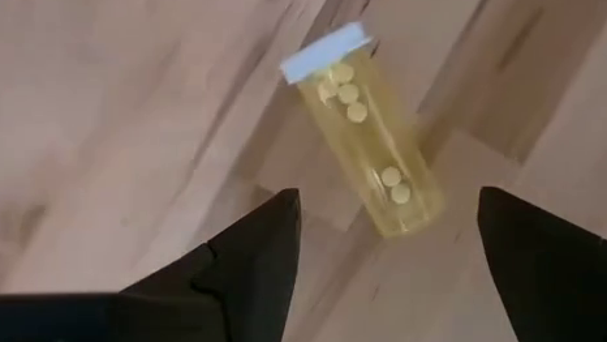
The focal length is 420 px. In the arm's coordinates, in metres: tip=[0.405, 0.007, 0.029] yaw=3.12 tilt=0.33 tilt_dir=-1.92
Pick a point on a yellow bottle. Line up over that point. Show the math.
Yellow bottle: at (331, 71)
Where the gripper would land: (378, 183)
Offset right in the picture ≈ -0.016 m
Offset up in the picture ≈ 0.037 m
Picture right, in the arm's axes = (cos(yaw), sin(yaw)) = (cos(3.12), sin(3.12)) = (-1.000, 0.022)
Picture up, in the arm's axes = (-sin(yaw), cos(yaw)) = (-0.022, -1.000)
Move = offset right · picture right + offset up · picture up = -0.016 · (-1.000, 0.022) + 0.037 · (-0.022, -1.000) = (0.015, -0.037) m
Target = tip + move = (0.405, 0.007) + (0.015, -0.037) = (0.420, -0.030) m
Distance to move = √(0.015² + (-0.037)²) = 0.040 m
Lined up to begin with (within 0.02 m)? 0.040 ≥ 0.02, so no
